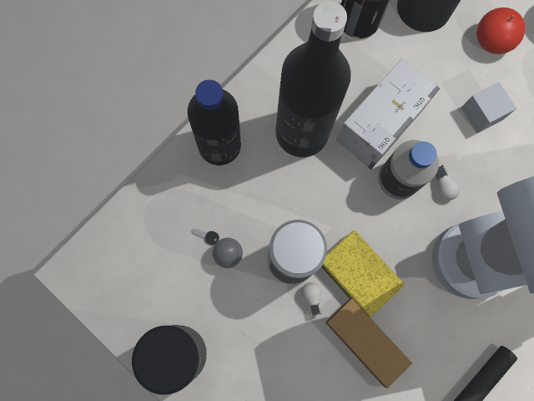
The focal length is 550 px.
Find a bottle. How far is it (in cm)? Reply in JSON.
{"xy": [408, 169], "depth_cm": 67.4}
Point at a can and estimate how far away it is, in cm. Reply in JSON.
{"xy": [168, 358], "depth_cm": 60.8}
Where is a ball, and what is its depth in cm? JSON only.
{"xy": [227, 252], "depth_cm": 70.5}
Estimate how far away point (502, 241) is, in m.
0.516
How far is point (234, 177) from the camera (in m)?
0.768
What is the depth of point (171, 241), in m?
0.747
